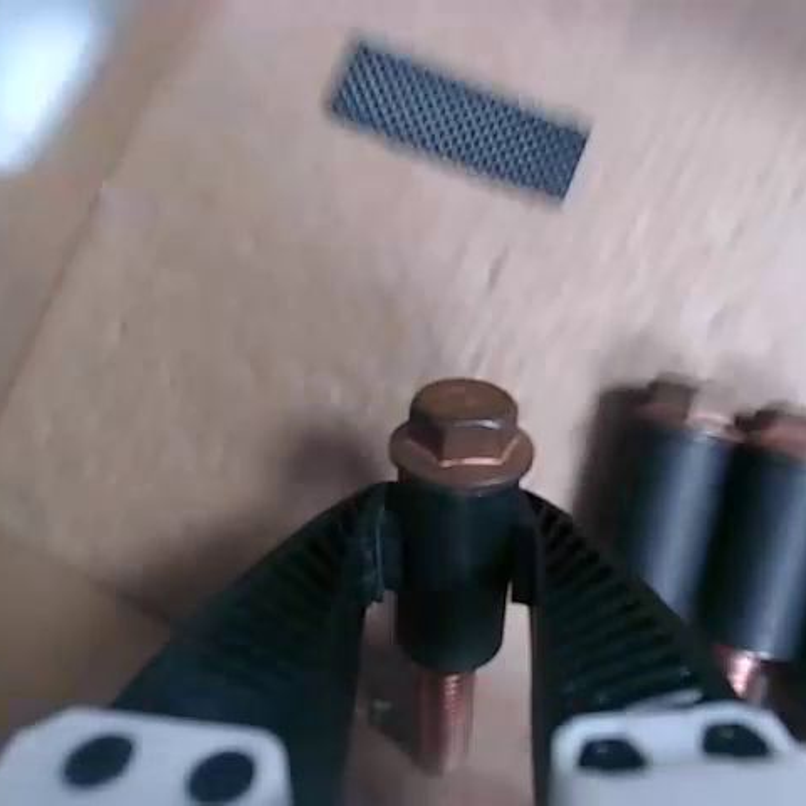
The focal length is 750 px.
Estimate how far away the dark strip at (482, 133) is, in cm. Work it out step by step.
Real span ~ 5.0 cm
Endpoints: (335, 75), (577, 171)
Span in pixels = sqrt((577 - 335)**2 + (171 - 75)**2) = 260 px
Depth = focal length * real span / span in pixels = 750 * 5.0 / 260 = 14.4 cm
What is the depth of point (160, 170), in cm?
14.3
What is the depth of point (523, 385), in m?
0.15
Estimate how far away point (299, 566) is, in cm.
11.0
